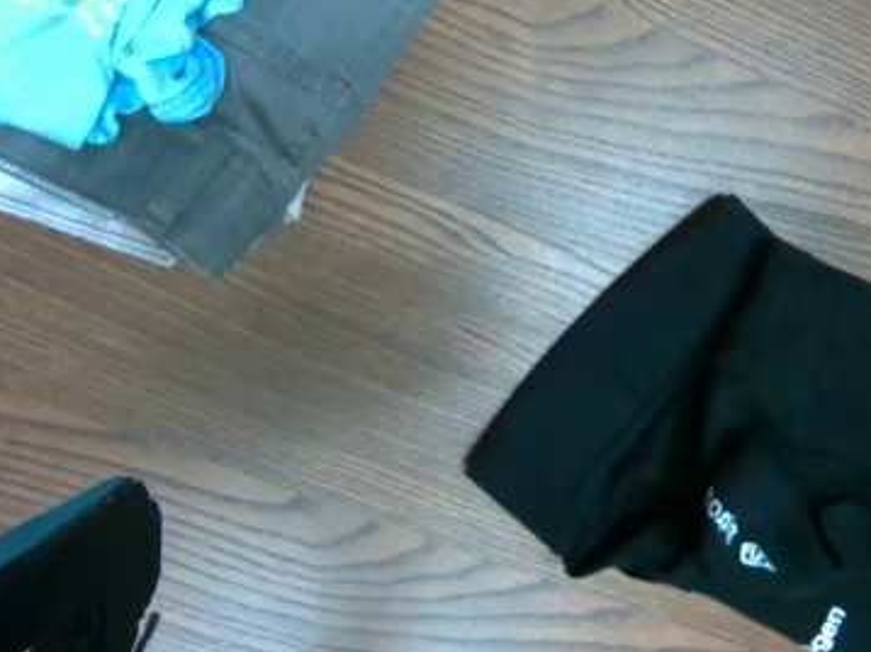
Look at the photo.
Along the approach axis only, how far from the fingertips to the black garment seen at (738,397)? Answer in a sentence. Counting only the direction the gripper points, the black garment seen at (738,397) is ahead of the jaw tips by 259 millimeters.
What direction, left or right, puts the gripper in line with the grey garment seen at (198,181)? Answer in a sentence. To line up with the grey garment seen at (198,181), the gripper must shift left.
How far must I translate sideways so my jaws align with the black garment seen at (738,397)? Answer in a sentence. The off-center distance of the black garment seen at (738,397) from the gripper centerline is 103 millimeters to the right.
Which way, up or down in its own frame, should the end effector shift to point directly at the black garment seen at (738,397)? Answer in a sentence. In the gripper's frame, the vertical direction toward the black garment seen at (738,397) is down.
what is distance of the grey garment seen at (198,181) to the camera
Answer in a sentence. The range from the camera to the grey garment seen at (198,181) is 303 millimeters.
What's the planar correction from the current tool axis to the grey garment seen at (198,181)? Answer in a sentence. In the gripper's own frame, pointing the fingers straight at the grey garment seen at (198,181) calls for a shift of 130 millimeters to the left and 39 millimeters down.
